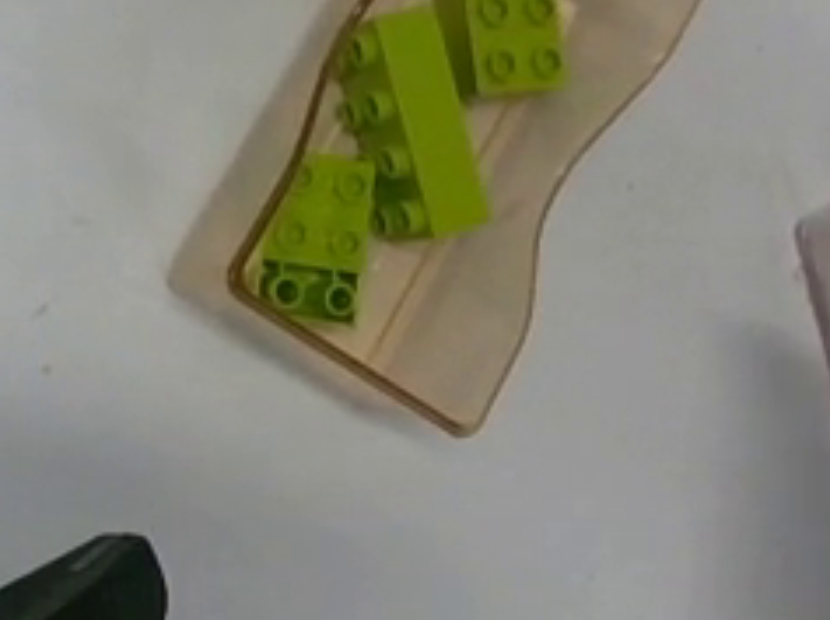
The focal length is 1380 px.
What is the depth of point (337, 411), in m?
0.41
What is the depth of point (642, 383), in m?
0.47
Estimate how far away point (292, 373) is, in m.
0.41
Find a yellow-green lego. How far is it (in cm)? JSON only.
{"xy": [397, 106], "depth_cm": 38.1}
